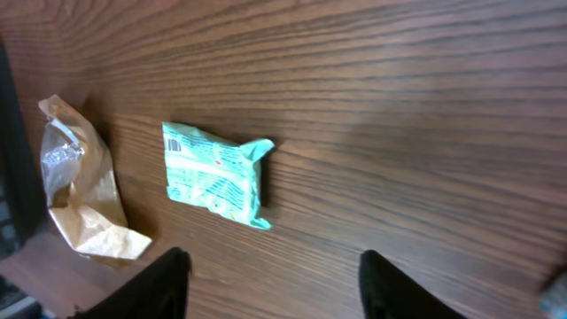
1. Is the barcode at <172, 144> past the 46 centimeters mark from the gripper's fingertips when measured in a straight line?
Nope
2. Is the teal packet at <211, 164> hovering to the left of the claw?
Yep
